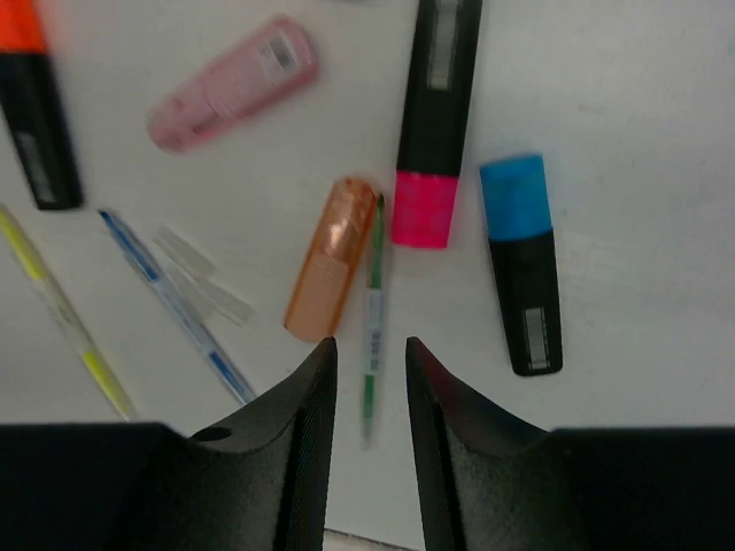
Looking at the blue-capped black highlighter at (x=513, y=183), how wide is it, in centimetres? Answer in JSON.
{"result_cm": 2.7}
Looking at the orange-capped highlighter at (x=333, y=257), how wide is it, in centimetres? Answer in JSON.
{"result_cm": 2.4}
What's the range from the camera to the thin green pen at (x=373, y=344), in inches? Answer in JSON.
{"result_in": 9.4}
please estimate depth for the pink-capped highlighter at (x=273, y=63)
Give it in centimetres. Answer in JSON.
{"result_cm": 18.2}
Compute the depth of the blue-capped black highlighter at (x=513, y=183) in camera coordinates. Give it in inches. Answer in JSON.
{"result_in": 7.3}
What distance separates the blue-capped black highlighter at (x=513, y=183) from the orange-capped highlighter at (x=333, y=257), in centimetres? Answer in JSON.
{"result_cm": 8.6}
